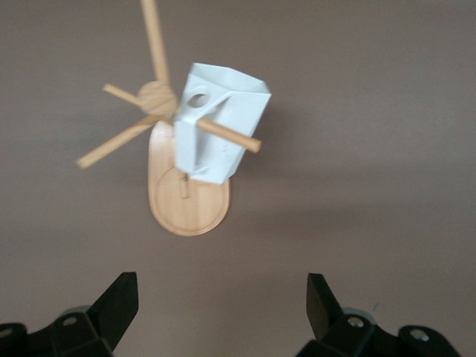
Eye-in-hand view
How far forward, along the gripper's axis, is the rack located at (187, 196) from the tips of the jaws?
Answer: 13.2 in.
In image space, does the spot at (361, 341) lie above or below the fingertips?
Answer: Below.
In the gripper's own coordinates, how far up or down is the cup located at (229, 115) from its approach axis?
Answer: Up 4.3 in.
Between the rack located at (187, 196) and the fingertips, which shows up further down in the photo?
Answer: The fingertips.
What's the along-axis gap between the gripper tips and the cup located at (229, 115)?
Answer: 3.5 in.
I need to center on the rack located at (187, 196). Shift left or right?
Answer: Left.
